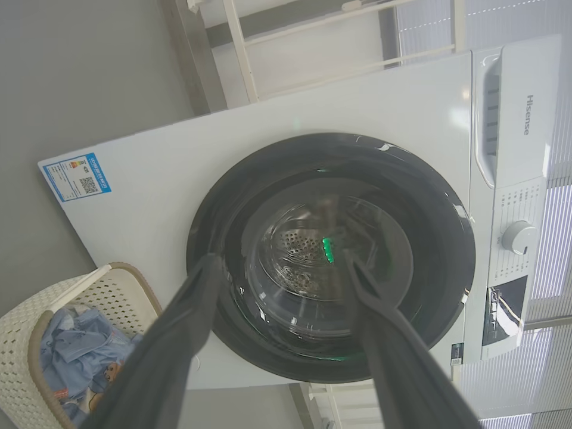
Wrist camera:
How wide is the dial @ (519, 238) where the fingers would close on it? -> approx. 0.045 m
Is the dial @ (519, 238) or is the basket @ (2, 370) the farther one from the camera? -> the dial
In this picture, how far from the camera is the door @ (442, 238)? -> approx. 0.438 m
